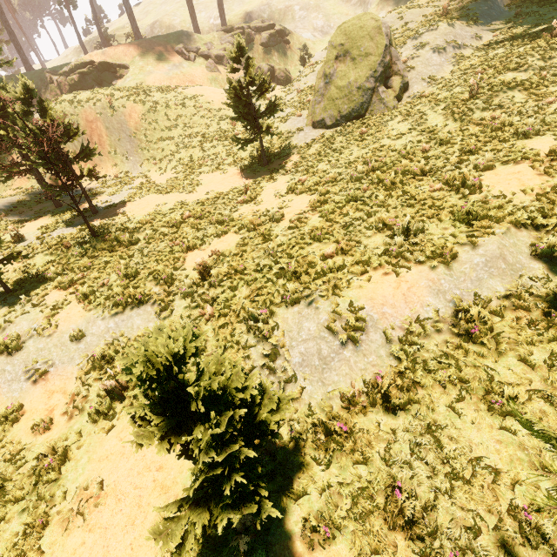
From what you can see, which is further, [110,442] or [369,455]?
[110,442]

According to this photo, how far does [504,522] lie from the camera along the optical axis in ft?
11.1

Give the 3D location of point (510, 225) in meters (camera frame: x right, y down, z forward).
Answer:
(5.03, -1.14, 6.04)

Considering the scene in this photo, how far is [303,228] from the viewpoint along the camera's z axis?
9.26 m

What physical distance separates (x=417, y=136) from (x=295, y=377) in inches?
451

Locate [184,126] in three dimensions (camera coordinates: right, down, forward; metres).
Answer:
(-7.64, -12.41, 22.75)

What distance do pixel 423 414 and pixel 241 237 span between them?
7.90 meters

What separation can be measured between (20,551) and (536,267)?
10.7 meters

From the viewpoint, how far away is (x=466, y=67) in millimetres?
14156

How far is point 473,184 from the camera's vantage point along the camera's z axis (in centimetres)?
753

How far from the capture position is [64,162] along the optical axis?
13695 millimetres

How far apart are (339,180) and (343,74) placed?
8.47 m

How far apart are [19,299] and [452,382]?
1285cm

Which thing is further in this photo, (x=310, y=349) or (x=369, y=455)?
(x=310, y=349)

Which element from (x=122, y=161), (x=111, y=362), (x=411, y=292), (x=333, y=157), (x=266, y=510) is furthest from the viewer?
(x=122, y=161)

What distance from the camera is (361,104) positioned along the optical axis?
1513cm

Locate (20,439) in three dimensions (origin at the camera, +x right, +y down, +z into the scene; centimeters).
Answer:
(-607, 380, 655)

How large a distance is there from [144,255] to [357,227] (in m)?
8.06

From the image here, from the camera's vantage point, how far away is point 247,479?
10.2 ft

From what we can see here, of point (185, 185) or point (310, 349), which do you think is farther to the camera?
point (185, 185)

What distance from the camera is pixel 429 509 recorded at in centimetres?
364

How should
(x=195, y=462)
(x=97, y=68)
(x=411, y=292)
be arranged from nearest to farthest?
(x=195, y=462), (x=411, y=292), (x=97, y=68)

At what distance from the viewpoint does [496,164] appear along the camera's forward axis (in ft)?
26.9
